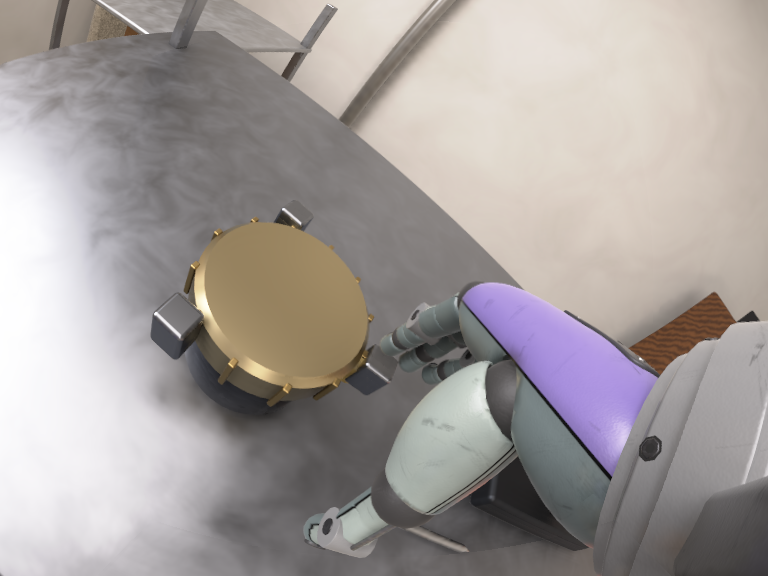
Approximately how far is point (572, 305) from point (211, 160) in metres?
1.592

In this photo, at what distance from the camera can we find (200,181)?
1.085 ft

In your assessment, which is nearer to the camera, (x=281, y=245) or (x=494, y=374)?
(x=494, y=374)

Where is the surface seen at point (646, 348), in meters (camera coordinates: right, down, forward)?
(1.179, 0.272, 1.210)

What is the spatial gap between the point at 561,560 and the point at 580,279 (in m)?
1.309

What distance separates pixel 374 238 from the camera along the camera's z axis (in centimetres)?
47.2

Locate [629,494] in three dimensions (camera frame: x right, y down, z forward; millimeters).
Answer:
(36, 31, 35)

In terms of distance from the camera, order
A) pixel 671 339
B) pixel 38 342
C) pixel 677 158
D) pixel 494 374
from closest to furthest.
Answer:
pixel 494 374, pixel 38 342, pixel 677 158, pixel 671 339

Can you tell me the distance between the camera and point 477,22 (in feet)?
3.100

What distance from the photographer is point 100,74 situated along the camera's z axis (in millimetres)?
300

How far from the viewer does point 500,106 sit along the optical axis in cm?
110.7

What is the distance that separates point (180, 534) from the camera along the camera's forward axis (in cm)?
15.5

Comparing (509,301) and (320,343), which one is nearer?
(509,301)

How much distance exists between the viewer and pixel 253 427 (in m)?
0.234

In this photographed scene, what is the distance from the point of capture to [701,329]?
38.67 inches

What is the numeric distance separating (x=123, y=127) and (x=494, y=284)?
17.02 inches

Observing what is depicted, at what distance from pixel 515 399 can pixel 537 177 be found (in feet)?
4.465

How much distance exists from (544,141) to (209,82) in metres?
1.149

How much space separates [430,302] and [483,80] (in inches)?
40.73

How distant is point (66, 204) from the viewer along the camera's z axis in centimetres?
21.1

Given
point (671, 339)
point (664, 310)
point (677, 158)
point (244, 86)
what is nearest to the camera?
point (244, 86)

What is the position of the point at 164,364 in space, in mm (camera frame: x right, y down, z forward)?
(-164, 57, 216)

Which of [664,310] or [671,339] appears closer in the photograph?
[671,339]
